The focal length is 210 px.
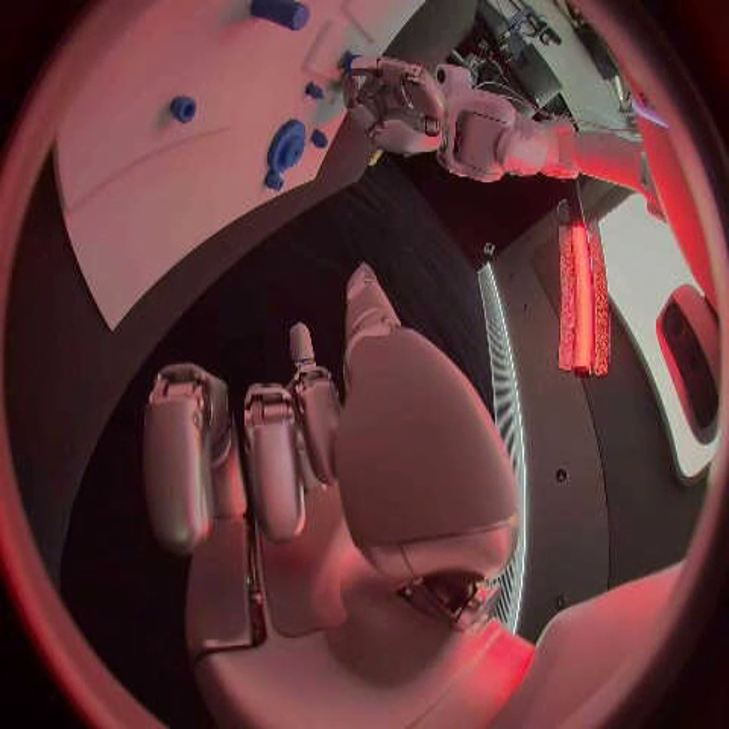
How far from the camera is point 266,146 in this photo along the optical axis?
0.17 metres

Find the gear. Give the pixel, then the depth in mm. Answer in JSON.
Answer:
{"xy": [286, 148], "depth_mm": 185}

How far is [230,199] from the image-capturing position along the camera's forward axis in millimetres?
182

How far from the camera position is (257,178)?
199 mm

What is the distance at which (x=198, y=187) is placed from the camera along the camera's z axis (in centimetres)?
12.7

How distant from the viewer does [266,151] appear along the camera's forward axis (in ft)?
0.58

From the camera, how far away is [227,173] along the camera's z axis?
149mm

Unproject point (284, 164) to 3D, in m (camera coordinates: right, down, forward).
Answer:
(-0.094, -0.202, 0.203)

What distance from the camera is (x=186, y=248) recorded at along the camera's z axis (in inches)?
6.37

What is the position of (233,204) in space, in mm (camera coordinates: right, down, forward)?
(-152, -155, 192)

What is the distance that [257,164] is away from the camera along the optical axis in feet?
0.59
